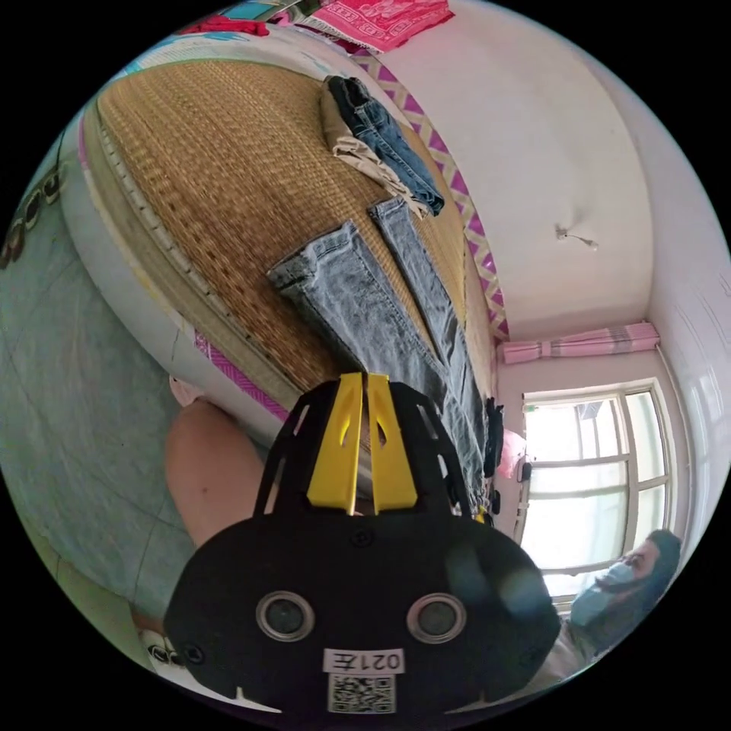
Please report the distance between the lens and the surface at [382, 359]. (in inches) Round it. Close to 14 in.
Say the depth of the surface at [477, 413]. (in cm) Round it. Its depth is about 104 cm.
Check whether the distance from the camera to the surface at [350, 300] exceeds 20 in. No.
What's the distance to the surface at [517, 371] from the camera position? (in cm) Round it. Roughly 262 cm.
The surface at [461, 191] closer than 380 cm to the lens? Yes.
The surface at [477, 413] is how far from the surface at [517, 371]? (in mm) Around 2217 mm, point to point.
